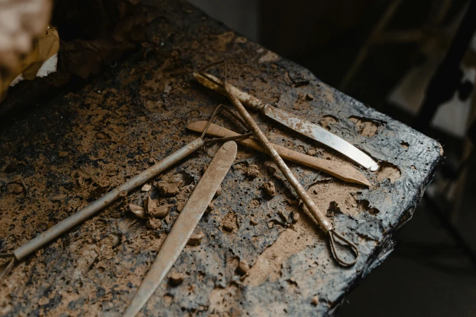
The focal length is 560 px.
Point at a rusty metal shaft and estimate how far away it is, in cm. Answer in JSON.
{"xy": [106, 200], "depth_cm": 46.5}
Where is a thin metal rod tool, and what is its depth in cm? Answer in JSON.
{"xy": [290, 177], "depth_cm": 47.6}
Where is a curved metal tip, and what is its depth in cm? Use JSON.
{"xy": [344, 243], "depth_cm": 45.1}
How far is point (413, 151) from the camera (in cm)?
50.3
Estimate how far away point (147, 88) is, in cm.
56.2
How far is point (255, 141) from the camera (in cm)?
50.8
